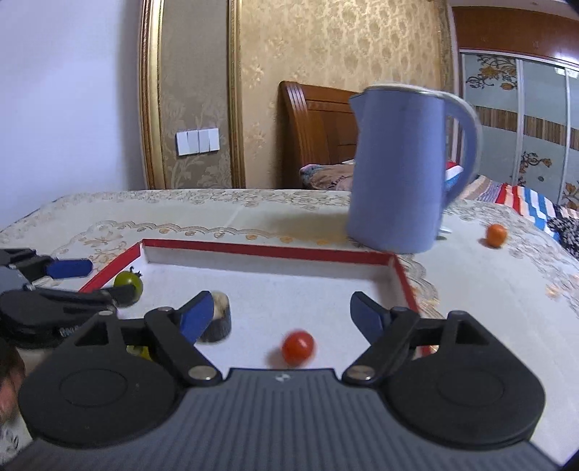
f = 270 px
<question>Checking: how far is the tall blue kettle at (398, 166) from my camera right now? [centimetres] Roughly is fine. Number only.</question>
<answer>33</answer>
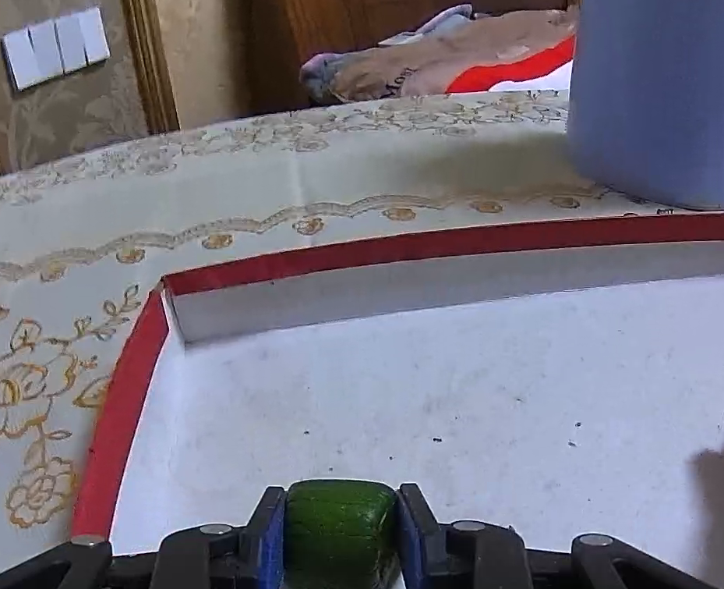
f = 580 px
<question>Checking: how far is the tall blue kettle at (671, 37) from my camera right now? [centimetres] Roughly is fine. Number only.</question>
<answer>31</answer>
